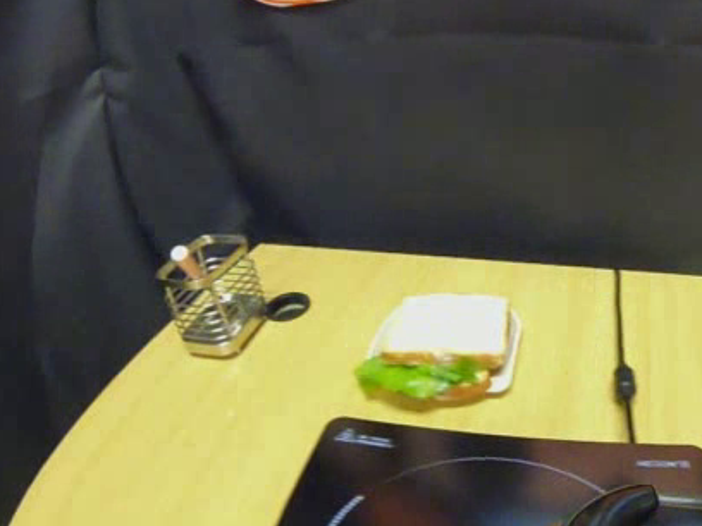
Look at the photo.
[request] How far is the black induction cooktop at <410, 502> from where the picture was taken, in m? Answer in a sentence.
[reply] The range from the camera to the black induction cooktop at <410, 502> is 0.334 m.
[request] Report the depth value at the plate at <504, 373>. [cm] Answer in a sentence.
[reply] Seen from the camera, the plate at <504, 373> lies at a depth of 48.2 cm.
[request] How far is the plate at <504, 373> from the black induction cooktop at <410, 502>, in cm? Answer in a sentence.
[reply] The 3D distance between the plate at <504, 373> and the black induction cooktop at <410, 502> comes to 19.6 cm.
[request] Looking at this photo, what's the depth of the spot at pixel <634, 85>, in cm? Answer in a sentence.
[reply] From the viewpoint of this photo, the spot at pixel <634, 85> is 54.0 cm away.
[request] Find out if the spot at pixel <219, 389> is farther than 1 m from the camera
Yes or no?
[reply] no
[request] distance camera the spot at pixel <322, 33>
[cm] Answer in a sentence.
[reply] The camera sees the spot at pixel <322, 33> at a depth of 69.0 cm.
